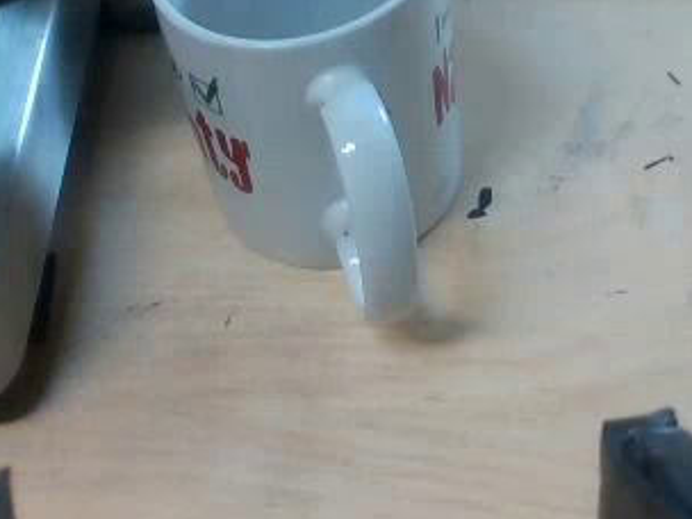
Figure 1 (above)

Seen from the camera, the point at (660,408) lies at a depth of 15.0 inches.
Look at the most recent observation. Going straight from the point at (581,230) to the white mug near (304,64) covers 4.5 inches.
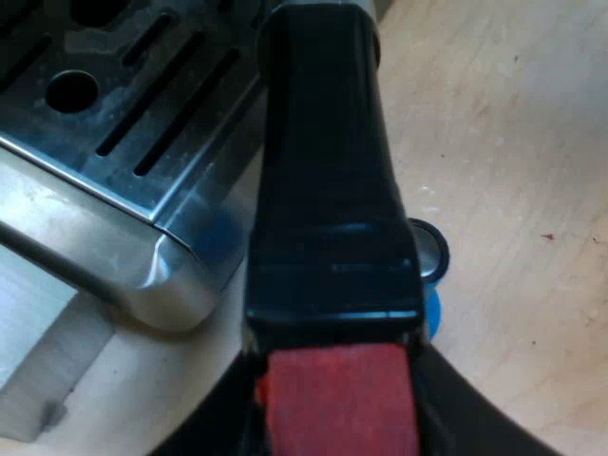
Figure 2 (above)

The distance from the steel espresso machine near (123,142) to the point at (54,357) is 3.0 inches.
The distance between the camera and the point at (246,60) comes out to 8.9 inches.
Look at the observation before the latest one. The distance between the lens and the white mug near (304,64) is 14.0 inches.
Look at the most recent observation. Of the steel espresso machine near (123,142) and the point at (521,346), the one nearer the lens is the steel espresso machine near (123,142).
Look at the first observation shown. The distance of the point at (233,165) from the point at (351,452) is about 3.5 inches.
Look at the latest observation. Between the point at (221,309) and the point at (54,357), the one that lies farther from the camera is the point at (221,309).
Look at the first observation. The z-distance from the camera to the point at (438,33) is 15.0 inches.
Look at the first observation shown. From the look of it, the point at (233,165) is 15.7 inches from the camera.
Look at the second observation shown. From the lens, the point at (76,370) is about 8.5 inches away.
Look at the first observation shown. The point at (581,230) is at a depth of 16.7 inches.
